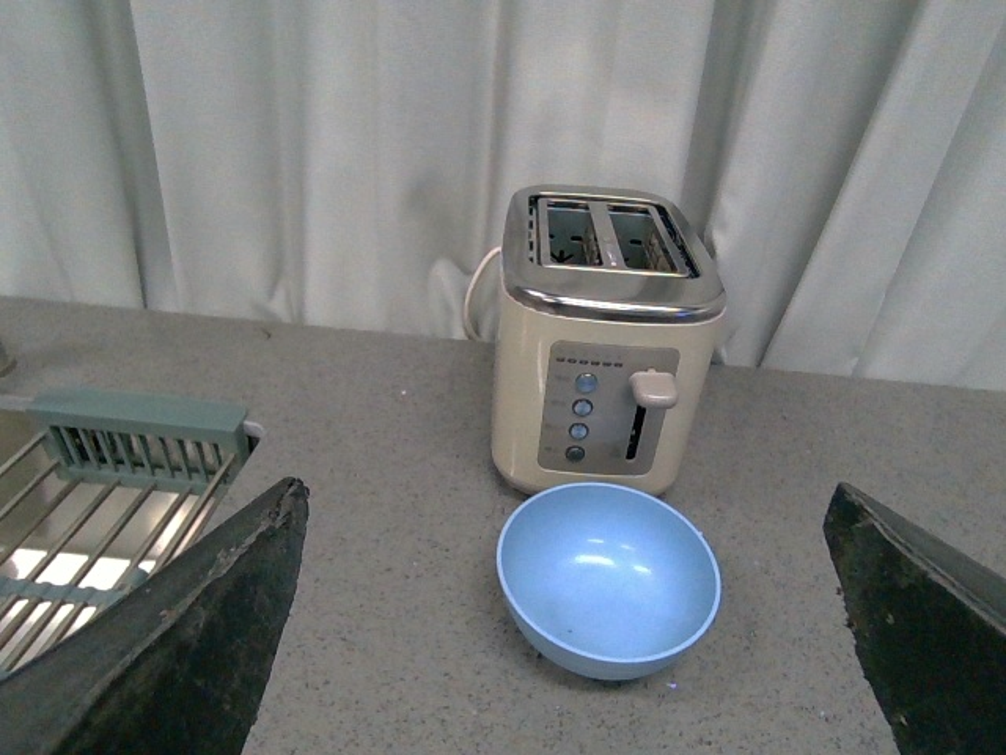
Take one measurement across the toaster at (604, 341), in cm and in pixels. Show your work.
Physical size ~ 14.4 cm
Edges: (498, 335), (713, 349)
Apparent size = sqrt((713 - 498)**2 + (349 - 335)**2) = 215 px
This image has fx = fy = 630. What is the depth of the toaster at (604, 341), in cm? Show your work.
Depth = focal length * physical size / apparent size = 630 * 14.4 / 215 = 42.2 cm
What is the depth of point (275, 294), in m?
0.693
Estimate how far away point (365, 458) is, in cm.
52.7
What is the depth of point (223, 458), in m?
0.520
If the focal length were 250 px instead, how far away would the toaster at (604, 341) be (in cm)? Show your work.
Depth = focal length * physical size / apparent size = 250 * 14.4 / 215 = 16.7 cm
